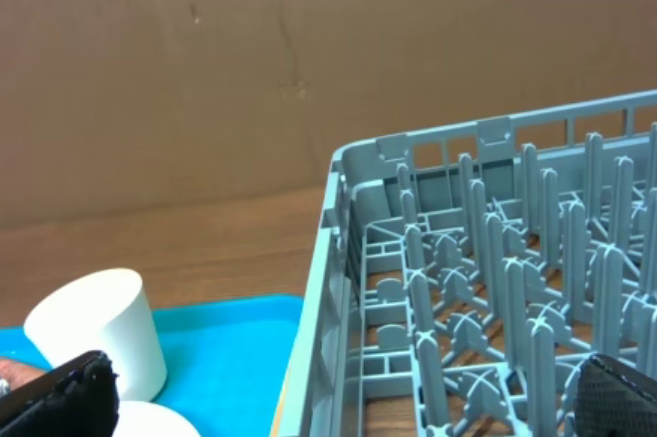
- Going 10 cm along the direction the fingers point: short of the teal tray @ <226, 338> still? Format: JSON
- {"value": true}
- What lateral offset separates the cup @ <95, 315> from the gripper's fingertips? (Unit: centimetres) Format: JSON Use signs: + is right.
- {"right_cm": -16.4}
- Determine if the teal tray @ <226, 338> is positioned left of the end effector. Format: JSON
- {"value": true}
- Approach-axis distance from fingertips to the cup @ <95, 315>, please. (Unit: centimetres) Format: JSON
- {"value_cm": 18.3}
